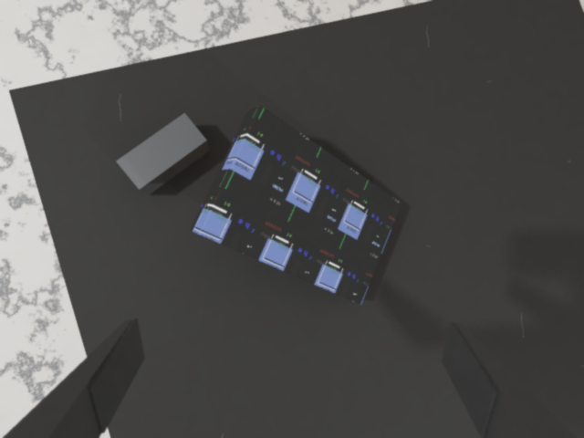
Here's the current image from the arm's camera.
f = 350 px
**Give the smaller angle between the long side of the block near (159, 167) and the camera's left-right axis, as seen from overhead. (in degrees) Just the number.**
39

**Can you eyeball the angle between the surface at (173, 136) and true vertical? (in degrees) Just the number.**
90

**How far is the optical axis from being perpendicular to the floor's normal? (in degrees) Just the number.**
80

